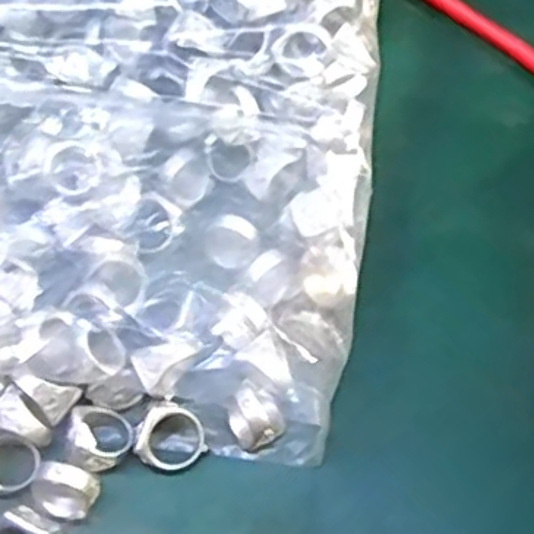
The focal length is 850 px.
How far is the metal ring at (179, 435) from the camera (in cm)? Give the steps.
Endpoints: (132, 447), (207, 447)
Real size ≈ 3.1 cm
Apparent size = 207 - 132 = 75 px
Distance from the camera = focal length × real size / apparent size = 850 × 3.1 / 75 = 35.1 cm
